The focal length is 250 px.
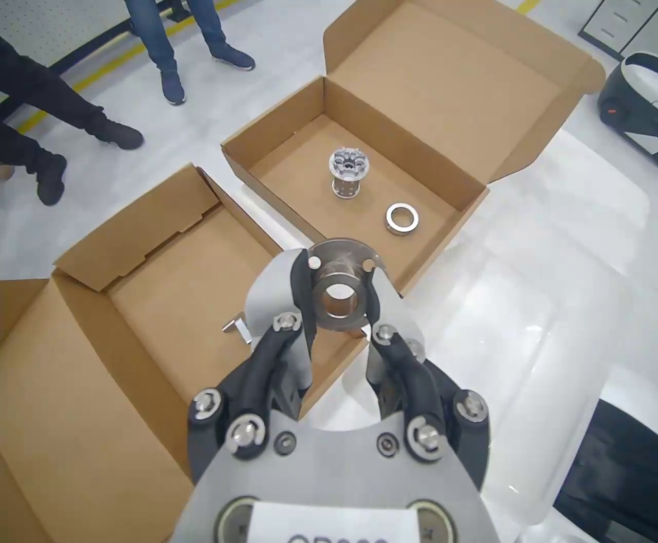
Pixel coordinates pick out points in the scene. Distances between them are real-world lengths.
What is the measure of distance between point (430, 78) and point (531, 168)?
9.64 inches

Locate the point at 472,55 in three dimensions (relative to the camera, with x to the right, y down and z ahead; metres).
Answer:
(0.225, -0.337, 0.354)

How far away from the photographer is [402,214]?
15.06 inches

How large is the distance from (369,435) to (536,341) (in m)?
0.397

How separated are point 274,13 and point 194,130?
3.849ft

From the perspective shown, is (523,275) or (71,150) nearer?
(523,275)

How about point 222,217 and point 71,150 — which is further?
point 71,150

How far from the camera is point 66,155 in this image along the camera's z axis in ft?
3.544

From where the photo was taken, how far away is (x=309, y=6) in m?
1.593

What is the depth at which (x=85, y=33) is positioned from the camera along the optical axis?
1.054 m

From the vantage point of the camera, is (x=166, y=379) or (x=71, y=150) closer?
(x=166, y=379)

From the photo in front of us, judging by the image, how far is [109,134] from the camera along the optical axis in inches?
41.71

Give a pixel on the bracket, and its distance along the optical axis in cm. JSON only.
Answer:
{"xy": [238, 325], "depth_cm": 31.7}

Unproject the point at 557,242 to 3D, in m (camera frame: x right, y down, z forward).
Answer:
(0.375, -0.049, 0.379)

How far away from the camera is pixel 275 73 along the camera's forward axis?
1.344 meters

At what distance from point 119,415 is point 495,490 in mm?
435

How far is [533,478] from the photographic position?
0.277 meters

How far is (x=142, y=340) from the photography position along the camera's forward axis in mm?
304
